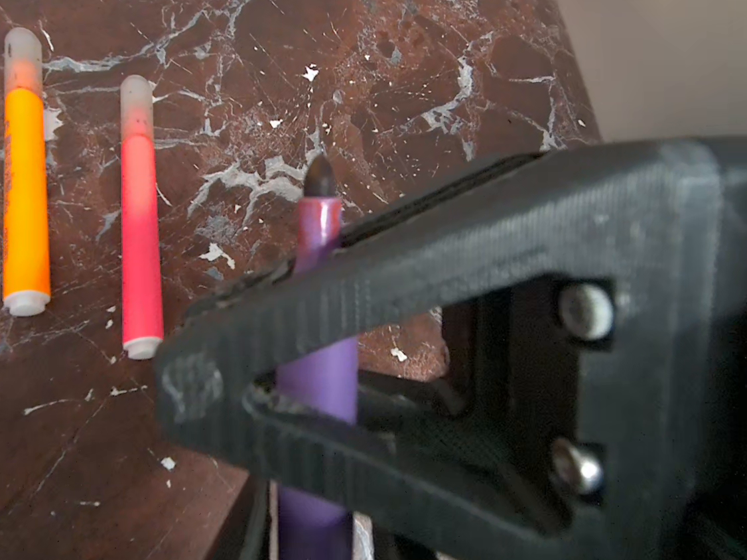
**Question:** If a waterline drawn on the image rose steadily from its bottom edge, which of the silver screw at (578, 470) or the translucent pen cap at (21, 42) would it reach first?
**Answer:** the silver screw

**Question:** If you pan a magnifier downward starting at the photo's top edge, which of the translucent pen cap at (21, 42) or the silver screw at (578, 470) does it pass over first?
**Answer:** the translucent pen cap

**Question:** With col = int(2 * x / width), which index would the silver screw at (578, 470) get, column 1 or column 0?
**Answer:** column 1

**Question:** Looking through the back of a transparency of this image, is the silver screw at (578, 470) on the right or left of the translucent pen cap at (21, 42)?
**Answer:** left

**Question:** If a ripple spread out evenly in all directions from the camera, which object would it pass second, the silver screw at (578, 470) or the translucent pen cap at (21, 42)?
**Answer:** the translucent pen cap

